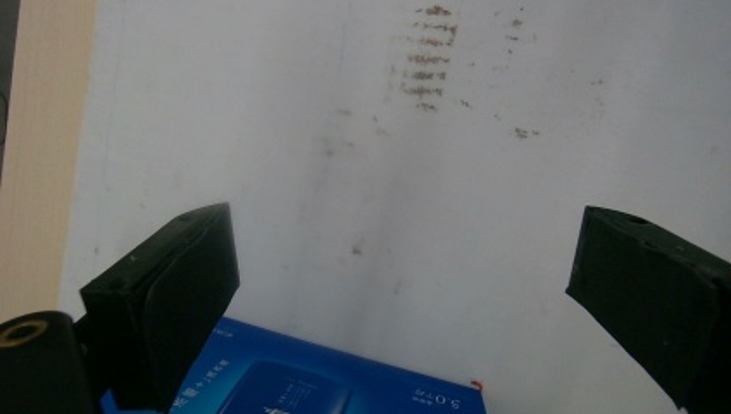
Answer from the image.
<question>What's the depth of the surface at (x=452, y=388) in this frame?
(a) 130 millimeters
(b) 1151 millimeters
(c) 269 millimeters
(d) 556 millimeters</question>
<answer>c</answer>
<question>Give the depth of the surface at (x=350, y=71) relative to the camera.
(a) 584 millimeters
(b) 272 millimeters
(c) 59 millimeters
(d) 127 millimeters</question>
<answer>b</answer>
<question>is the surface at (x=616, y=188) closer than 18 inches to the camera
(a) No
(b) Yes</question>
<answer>b</answer>
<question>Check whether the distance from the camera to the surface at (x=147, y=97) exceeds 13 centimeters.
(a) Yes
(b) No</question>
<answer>a</answer>
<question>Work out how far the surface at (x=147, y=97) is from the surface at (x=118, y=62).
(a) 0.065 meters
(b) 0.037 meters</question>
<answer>b</answer>
